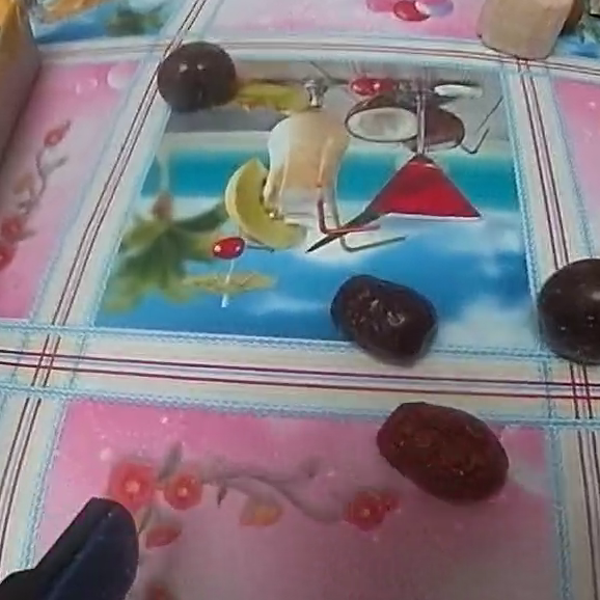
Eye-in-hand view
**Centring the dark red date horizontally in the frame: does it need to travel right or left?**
left

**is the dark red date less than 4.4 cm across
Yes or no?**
Yes

